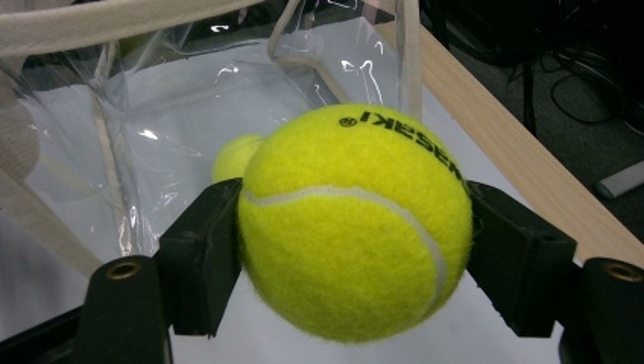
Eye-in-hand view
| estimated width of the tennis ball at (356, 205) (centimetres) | 6 |
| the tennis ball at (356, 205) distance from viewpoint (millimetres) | 70 |
